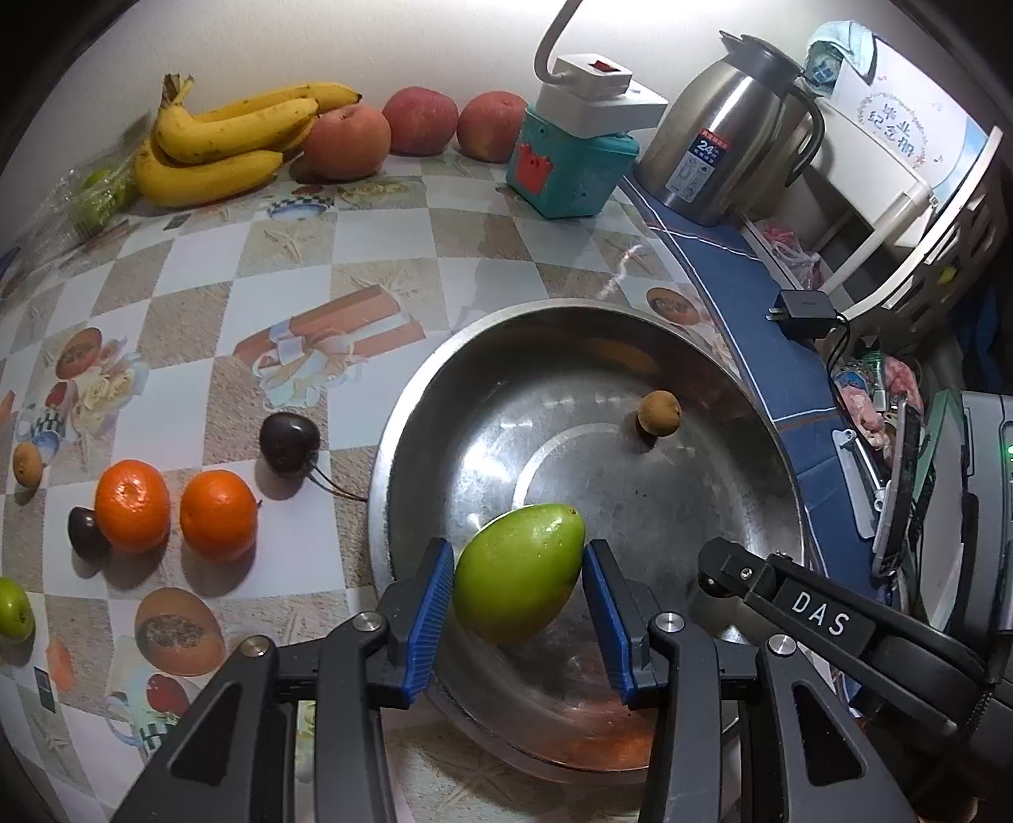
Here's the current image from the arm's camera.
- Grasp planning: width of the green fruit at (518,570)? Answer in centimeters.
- 3.4 centimeters
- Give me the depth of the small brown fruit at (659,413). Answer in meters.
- 0.195 meters
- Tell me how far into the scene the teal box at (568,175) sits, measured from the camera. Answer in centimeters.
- 23.8 centimeters
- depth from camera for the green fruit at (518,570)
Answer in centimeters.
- 10.4 centimeters
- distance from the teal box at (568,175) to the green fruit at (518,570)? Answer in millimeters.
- 275 millimeters
